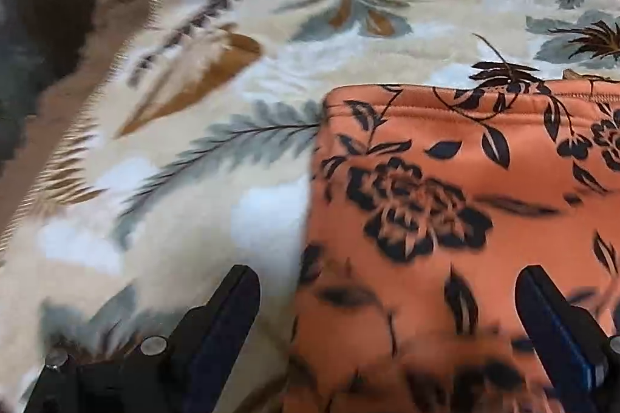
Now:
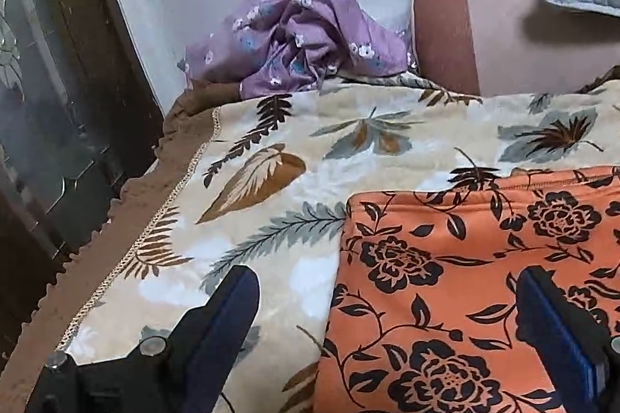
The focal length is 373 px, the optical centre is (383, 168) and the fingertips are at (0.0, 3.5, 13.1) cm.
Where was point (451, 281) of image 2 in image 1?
[508, 244]
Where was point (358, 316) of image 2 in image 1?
[351, 307]
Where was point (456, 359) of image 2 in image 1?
[530, 396]
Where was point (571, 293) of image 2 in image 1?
out of view
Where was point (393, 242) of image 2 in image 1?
[400, 167]
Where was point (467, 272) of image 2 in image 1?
[531, 227]
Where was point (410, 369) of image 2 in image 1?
out of view
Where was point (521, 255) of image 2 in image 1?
[600, 201]
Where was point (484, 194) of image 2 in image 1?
[536, 100]
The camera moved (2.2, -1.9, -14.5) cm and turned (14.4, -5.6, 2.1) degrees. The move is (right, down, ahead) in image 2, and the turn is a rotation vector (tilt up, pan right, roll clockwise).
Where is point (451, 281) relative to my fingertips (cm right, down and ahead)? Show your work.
Match in image 1: (508, 244)
Lens distortion: small
Corrected for the turn = (508, 244) rotated by (-14.4, 5.6, -2.1) degrees = (569, 349)
Shift in x = 569 - 451 = 118 px
Pixels from centre = 569 - 383 = 186 px
Depth = (focal length * move right - pixels from centre * move ahead) / shift = (373 * 2.2 - 186 * (-14.5)) / 118 = (820.6 - (-2697)) / 118 = 3517.6 / 118 = 29.8 cm
Right of the camera: about 5.7 cm
Down from the camera: about 9.4 cm
Offset = (right, down, depth) - fingertips = (5.7, 9.4, 29.8) - (0.0, 3.5, 13.1) = (5.7, 5.9, 16.7) cm
If I closed now, would that point be between the fingertips? no
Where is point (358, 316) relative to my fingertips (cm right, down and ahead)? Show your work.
Match in image 1: (351, 307)
Lens distortion: small
Corrected for the turn = (351, 307) rotated by (-14.4, 5.6, -2.1) degrees = (393, 428)
Shift in y = 428 - 316 = 112 px
Pixels from centre = 428 - 168 = 260 px
Depth = (focal length * move down - pixels from centre * move ahead) / shift = (373 * (-1.9) - 260 * (-14.5)) / 112 = (-708.7 - (-3770)) / 112 = 3061.3 / 112 = 27.3 cm
Right of the camera: about -1.9 cm
Down from the camera: about 11.5 cm
Offset = (right, down, depth) - fingertips = (-1.9, 11.5, 27.3) - (0.0, 3.5, 13.1) = (-1.9, 8.0, 14.2) cm
If I closed now, would that point be between the fingertips? no
